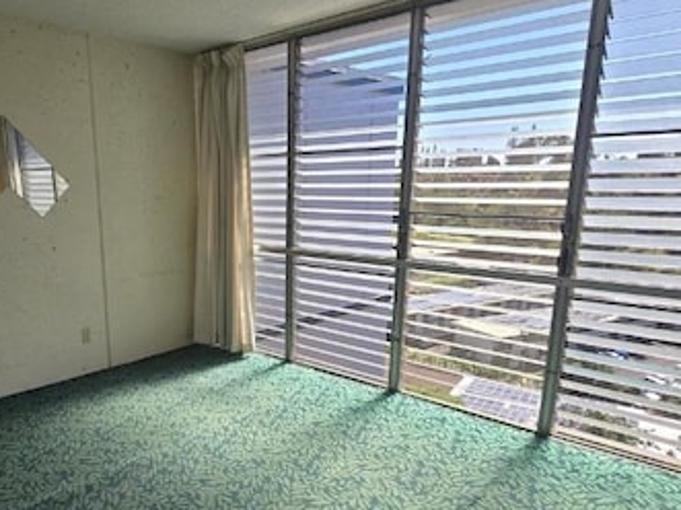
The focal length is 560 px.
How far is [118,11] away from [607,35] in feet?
7.99

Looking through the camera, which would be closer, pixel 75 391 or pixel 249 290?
pixel 75 391

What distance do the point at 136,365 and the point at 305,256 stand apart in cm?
152

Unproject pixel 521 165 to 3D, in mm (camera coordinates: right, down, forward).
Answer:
(855, -424, 3134)

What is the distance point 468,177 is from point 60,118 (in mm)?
2501

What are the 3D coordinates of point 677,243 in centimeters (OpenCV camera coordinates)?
(139, -2, 279)

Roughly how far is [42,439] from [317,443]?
4.94ft

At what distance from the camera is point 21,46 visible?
10.3 feet

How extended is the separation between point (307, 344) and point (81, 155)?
2.09m

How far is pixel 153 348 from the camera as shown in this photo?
4.19 metres

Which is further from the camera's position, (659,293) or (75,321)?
(75,321)

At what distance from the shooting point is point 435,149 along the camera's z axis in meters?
3.41

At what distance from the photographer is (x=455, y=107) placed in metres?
3.32

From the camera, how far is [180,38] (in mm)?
3760

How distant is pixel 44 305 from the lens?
11.0ft

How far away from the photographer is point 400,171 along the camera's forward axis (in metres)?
3.56

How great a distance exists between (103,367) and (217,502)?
1958mm

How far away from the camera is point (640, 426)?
295 centimetres

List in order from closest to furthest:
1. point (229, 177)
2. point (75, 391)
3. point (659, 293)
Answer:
point (659, 293) → point (75, 391) → point (229, 177)

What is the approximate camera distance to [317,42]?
3786mm

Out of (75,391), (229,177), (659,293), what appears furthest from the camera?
(229,177)

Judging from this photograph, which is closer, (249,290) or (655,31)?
(655,31)

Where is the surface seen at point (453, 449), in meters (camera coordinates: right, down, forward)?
(0.55, 1.02, 2.98)
